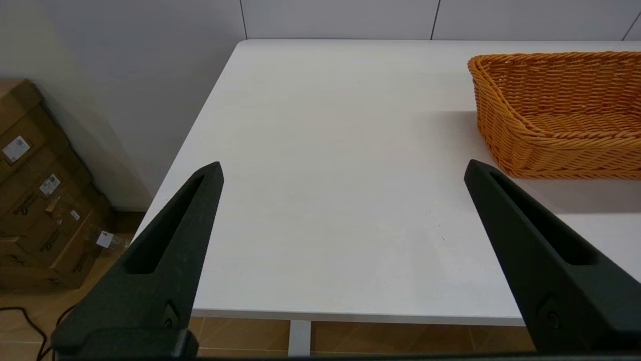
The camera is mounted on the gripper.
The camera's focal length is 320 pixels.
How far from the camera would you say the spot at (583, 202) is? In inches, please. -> 14.4 in
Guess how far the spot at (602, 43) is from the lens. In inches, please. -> 26.7 in
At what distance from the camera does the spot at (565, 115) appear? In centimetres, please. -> 47.0 cm
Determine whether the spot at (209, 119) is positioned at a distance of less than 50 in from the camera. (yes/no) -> yes
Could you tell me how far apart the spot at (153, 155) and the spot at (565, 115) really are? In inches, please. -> 39.2 in
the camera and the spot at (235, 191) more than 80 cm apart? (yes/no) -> no
